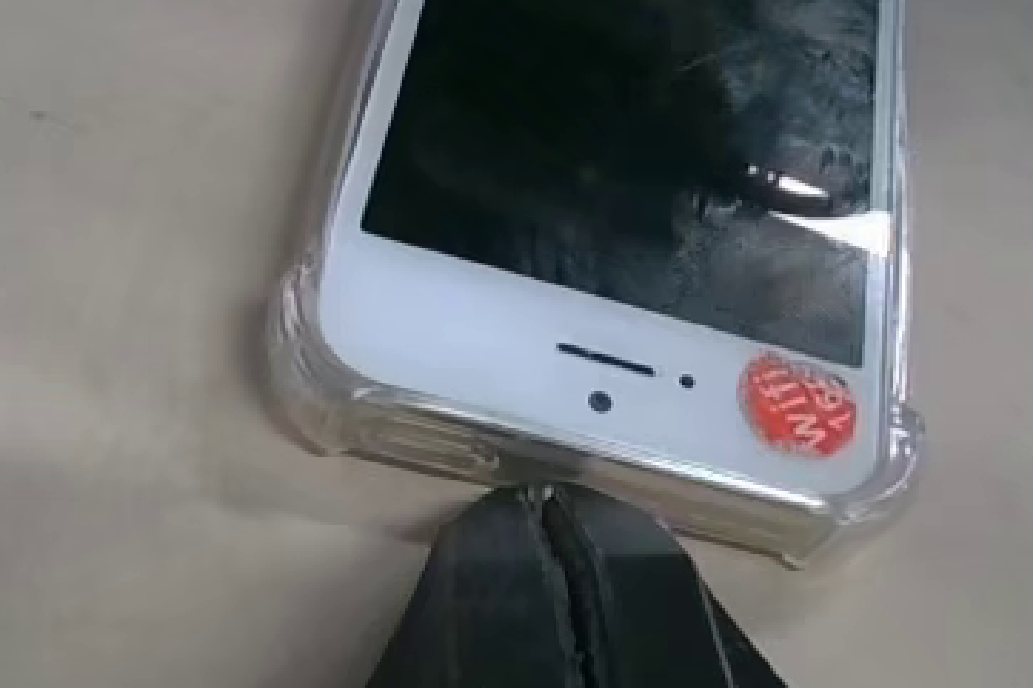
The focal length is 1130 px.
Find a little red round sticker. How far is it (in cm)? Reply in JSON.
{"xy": [800, 406], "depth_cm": 10.4}
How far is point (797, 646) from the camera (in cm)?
9.9
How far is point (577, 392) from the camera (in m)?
0.100
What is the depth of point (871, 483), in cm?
10.2
